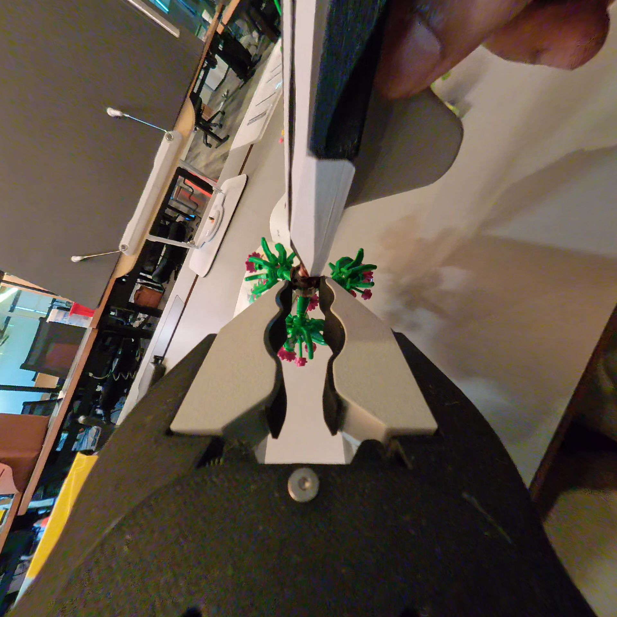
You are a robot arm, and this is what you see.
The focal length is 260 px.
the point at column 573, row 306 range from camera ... 4.6 inches
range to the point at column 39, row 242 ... 16.7 inches
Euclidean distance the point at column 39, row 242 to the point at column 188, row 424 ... 22.2 inches
